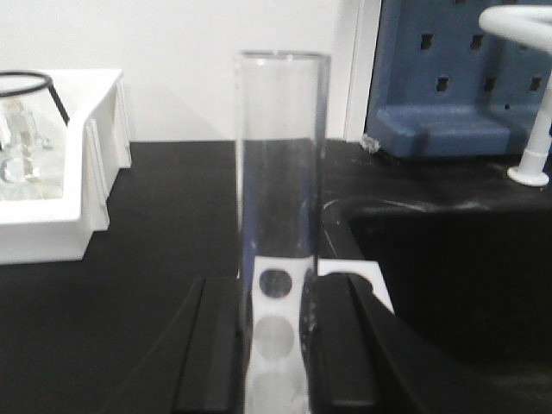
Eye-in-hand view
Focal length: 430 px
what is distance of point (269, 391) to the camera
Answer:
Roughly 10.4 centimetres
what is distance of point (140, 369) to the camera
Answer:
Roughly 7.6 centimetres
what is distance of point (279, 71) to the camera
Answer:
Roughly 8.1 centimetres
what is distance of point (370, 259) to the camera
Answer:
Roughly 46.4 centimetres
what is distance of point (307, 198) to the camera
Answer:
Roughly 9.0 centimetres
what is distance of point (329, 158) to the camera
Answer:
Roughly 55.9 centimetres
How far into the scene is point (75, 249), counting from the camera?
Answer:
Roughly 35.2 centimetres
